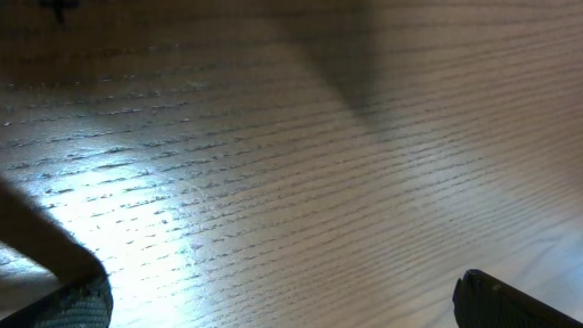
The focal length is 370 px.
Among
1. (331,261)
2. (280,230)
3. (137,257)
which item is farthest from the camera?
(331,261)

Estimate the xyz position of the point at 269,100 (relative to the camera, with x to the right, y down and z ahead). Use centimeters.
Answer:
(-0.6, -1.6, 9.6)

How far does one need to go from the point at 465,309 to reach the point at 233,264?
0.216 ft

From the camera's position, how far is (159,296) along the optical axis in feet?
0.349

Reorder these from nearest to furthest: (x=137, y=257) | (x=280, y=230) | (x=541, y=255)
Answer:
(x=137, y=257) < (x=280, y=230) < (x=541, y=255)

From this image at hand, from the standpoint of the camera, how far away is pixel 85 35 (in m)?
0.069

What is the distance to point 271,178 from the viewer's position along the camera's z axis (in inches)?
4.24

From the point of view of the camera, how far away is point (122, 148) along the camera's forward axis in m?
0.082

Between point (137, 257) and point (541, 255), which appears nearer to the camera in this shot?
point (137, 257)

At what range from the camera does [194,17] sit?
0.077 meters

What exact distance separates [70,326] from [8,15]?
6.3 centimetres

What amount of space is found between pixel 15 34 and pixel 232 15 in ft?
0.135

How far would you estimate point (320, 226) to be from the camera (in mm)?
128

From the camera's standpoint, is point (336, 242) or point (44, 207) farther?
point (336, 242)

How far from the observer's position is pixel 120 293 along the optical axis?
0.099m

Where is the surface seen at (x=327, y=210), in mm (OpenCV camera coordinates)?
(12, 16, 127)

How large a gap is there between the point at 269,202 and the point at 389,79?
53 mm

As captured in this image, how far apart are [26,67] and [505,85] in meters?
0.157

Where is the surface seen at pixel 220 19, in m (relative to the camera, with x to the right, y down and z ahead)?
(-0.016, -0.031, 0.080)

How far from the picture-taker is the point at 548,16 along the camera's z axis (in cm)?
14.1

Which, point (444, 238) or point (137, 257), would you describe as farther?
point (444, 238)

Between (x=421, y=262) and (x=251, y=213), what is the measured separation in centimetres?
10.7

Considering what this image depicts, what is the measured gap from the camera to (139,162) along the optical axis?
0.280ft
